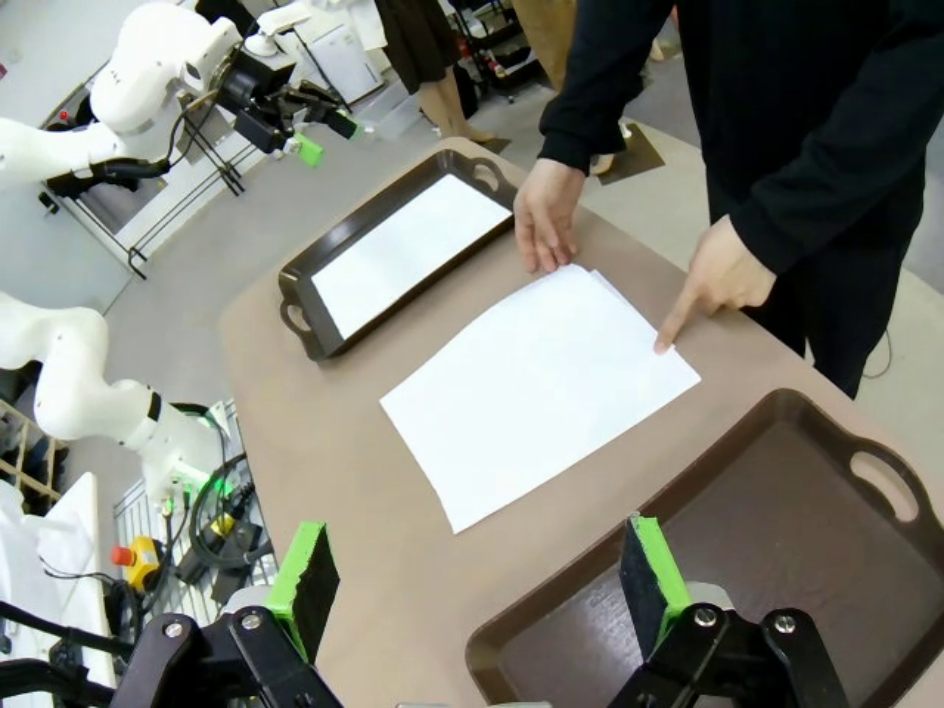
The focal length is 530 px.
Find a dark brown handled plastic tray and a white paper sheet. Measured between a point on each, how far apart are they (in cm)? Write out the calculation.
Dark brown handled plastic tray: at (769, 519), depth ≈ 40.4 cm
White paper sheet: at (555, 372), depth ≈ 58.8 cm
Difference in the image plane ≈ 21.0 cm
Depth difference = 58.8 - 40.4 = 18.4 cm
Straight-line distance = √(difference in the image plane² + depth difference²) = √(21.0² + 18.4²) = 27.9 cm
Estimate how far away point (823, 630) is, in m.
0.330
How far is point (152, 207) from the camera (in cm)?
392.0
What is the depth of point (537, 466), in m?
0.533
